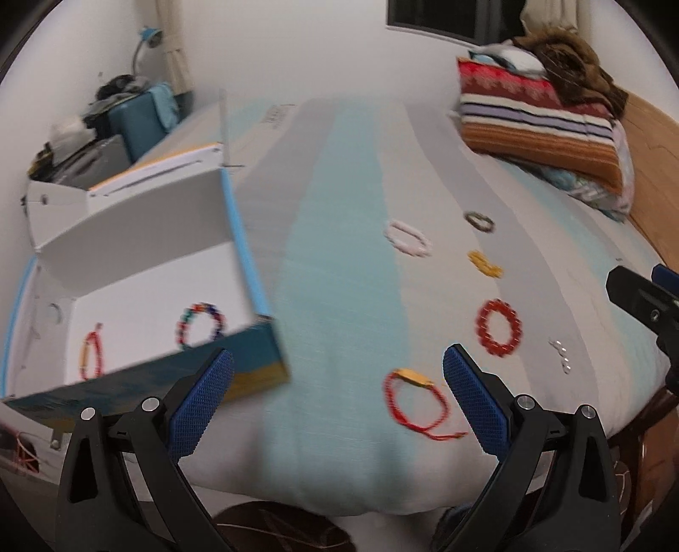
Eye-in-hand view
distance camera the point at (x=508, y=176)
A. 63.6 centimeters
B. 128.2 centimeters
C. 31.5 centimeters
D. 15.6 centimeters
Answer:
A
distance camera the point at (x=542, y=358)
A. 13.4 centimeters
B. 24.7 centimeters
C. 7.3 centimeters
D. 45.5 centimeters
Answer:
B
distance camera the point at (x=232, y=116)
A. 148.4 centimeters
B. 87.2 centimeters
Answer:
B
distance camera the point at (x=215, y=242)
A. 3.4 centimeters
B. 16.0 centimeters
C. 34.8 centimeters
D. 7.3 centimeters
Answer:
C
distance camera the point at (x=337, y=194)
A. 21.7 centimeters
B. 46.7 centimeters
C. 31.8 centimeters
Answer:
B
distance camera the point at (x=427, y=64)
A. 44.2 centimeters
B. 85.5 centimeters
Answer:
B
